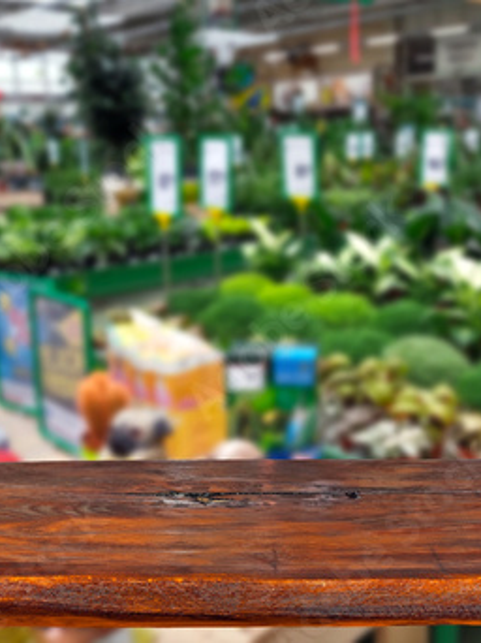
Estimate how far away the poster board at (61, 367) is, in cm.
177.4
